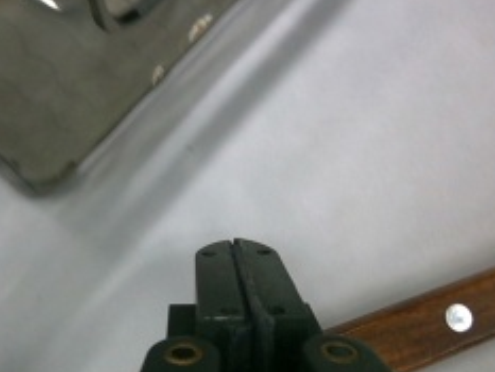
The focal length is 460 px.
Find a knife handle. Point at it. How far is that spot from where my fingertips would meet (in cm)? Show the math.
Where the fingertips would meet: at (234, 277), depth ≈ 11.4 cm
Knife handle: at (415, 332), depth ≈ 9.9 cm
Forward = object depth - fingertip depth = 9.9 - 11.4 = -1.5 cm
Right of the fingertips ≈ 3.8 cm
Down from the fingertips ≈ 1.1 cm
Straight-line distance = √(forward² + right² + down²) = √((-1.5)² + 3.8² + 1.1²) = 4.2 cm
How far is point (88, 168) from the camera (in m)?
0.121
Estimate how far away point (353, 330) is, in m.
0.093
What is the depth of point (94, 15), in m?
0.085
